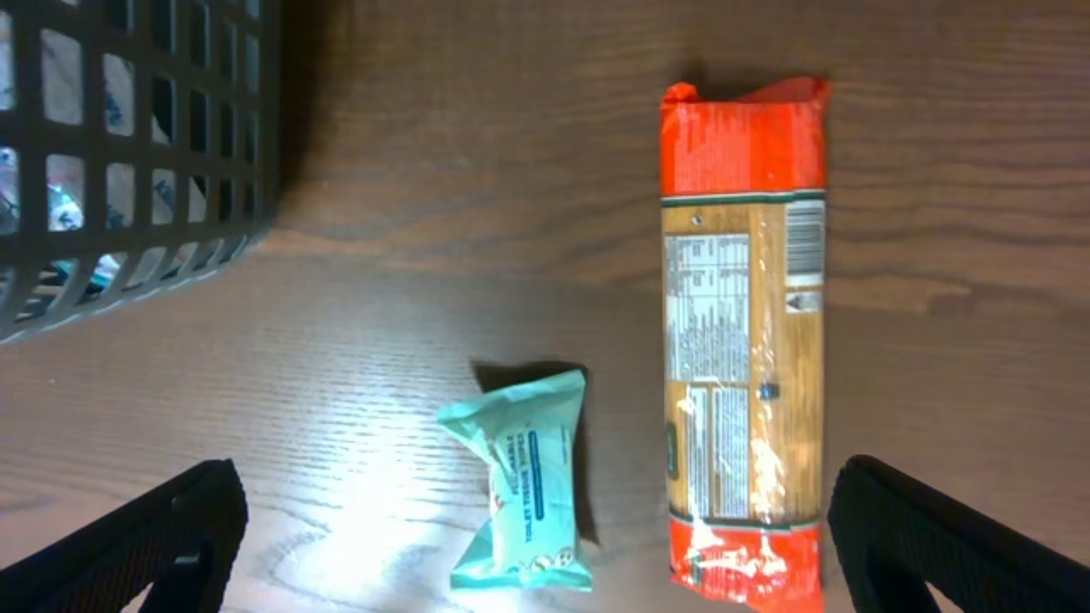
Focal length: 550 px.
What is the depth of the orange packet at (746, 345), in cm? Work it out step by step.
Physical size: about 8.3 cm
Opposite edges: (665, 345), (823, 345)
Apparent size = 823 - 665 = 158 px
Distance from the camera = focal length * physical size / apparent size = 550 * 8.3 / 158 = 28.9 cm
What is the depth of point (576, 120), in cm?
31.7
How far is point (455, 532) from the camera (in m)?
0.358
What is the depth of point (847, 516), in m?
0.089
